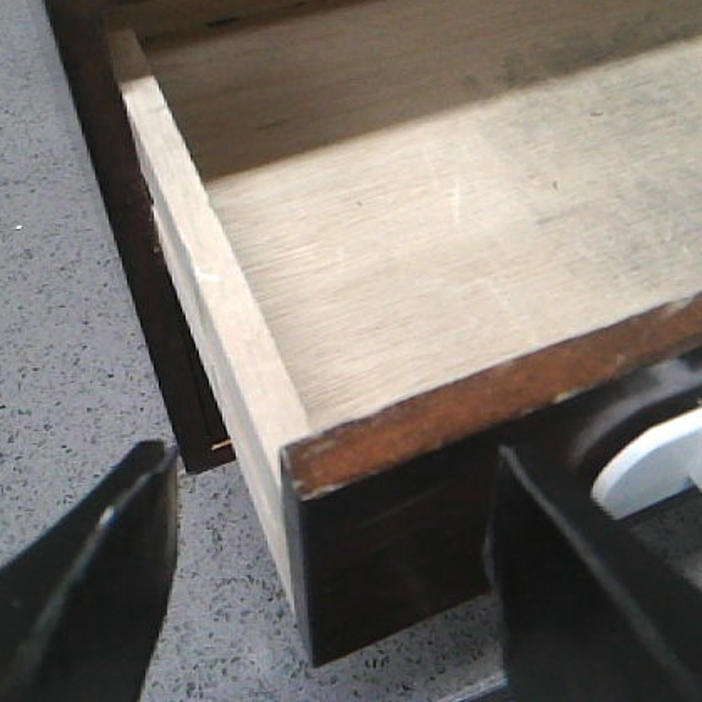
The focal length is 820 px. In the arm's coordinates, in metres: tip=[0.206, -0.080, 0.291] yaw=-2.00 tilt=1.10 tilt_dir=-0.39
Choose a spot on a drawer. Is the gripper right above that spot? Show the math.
Drawer: pixel (478, 171)
Spot straight below the gripper: (334, 501)
Gap right in the image ≈ 0.041 m
Gap up in the image ≈ 0.143 m
Image right, in the arm's axes = (cos(yaw), sin(yaw)) = (cos(-2.00), sin(-2.00)) = (-0.416, -0.909)
Image up, in the arm's axes = (-sin(yaw), cos(yaw)) = (0.909, -0.416)
Move = gap right * image right + gap up * image up = 0.041 * (-0.416, -0.909) + 0.143 * (0.909, -0.416) = (0.113, -0.097) m
New position = tip + move = (0.206, -0.080) + (0.113, -0.097) = (0.319, -0.177) m
Length of the move = sqrt(0.113^2 + (-0.097)^2) = 0.149 m
Lined up (within 0.02 m)? 0.149 >= 0.02, so no
